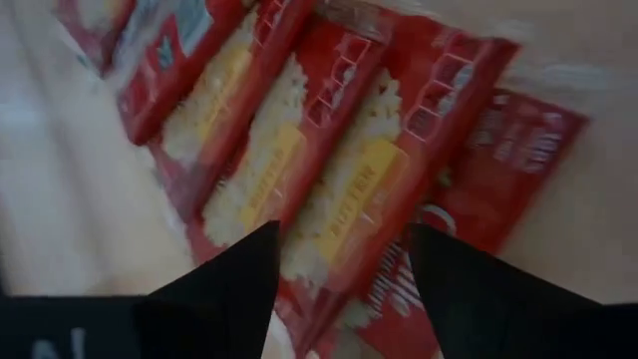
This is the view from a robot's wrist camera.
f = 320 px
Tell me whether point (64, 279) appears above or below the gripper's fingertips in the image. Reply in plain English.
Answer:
Point (64, 279) appears below the gripper's fingertips in the image.
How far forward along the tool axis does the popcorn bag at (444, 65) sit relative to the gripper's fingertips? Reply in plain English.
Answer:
Moving straight along its axis, the tool tip reaches the level of the popcorn bag at (444, 65) after 52 millimetres.
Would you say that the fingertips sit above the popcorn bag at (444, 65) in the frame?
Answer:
No.
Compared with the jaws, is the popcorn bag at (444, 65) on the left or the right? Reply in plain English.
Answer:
To bring the tool in line with the popcorn bag at (444, 65), nudge it right.
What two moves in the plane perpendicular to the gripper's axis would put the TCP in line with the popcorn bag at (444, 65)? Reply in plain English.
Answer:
The sideways and vertical offset from the gripper's axis to the popcorn bag at (444, 65) is 43 millimetres right and 55 millimetres up.
